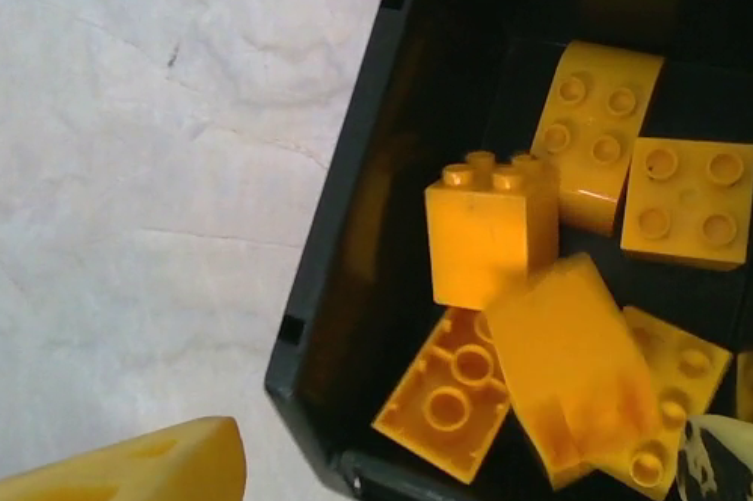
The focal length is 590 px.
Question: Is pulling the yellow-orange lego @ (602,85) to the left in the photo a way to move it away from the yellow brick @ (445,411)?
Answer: No.

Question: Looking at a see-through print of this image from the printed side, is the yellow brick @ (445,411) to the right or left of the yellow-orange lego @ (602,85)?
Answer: Left.

